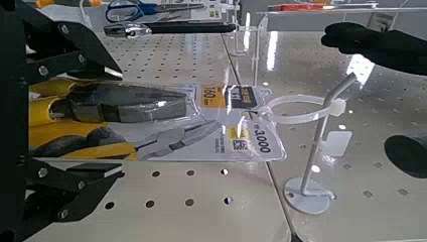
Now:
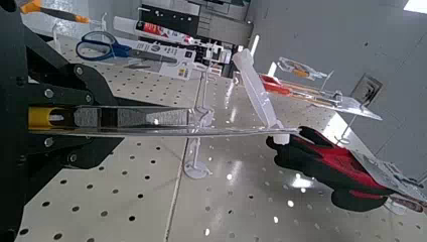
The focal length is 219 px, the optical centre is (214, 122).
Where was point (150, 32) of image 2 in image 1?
out of view
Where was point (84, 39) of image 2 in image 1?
[110, 7]
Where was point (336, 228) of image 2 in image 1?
[417, 110]
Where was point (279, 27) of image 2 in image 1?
out of view
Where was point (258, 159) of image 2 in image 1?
[310, 77]
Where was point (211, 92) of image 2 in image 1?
[237, 41]
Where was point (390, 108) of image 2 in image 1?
hidden
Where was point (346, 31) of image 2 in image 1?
out of view
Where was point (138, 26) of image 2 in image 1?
out of view
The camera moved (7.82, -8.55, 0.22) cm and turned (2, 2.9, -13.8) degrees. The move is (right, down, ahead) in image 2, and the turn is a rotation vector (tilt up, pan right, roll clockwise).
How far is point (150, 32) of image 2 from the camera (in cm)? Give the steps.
Same point in image 1: out of view, so can't triangulate
Depth ≈ 51.8 cm
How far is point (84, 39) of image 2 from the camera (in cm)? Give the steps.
Same point in image 1: (110, 7)
Lens distortion: small
Corrected for the turn = (110, 7) rotated by (-2, -2.9, 13.8) degrees = (128, -9)
Shift in y = -9 - 39 = -48 px
Pixels from centre = -9 - 122 = -131 px
Depth = (focal length · move down - pixels from centre · move ahead) / shift = (219 · (-8.55) - (-131) · 0.22) / (-48) = (-1872.45 - (-28.82)) / (-48) = -1843.63 / (-48) = 38.4 cm
